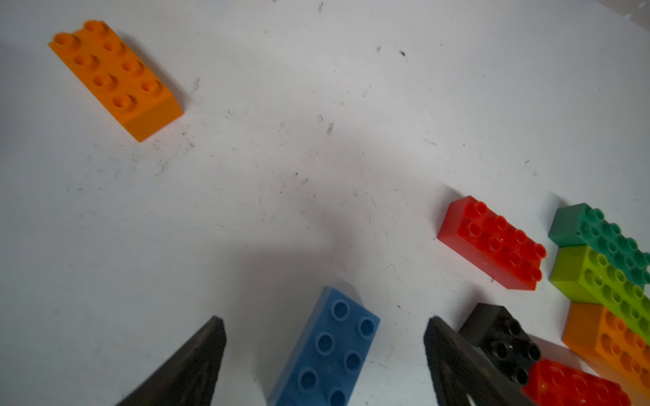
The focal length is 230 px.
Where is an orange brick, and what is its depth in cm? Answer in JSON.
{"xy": [105, 64], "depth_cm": 12.9}
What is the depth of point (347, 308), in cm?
11.8
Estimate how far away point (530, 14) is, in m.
0.277
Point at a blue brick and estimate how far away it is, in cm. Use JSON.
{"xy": [317, 381], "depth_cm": 10.5}
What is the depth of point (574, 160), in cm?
22.0
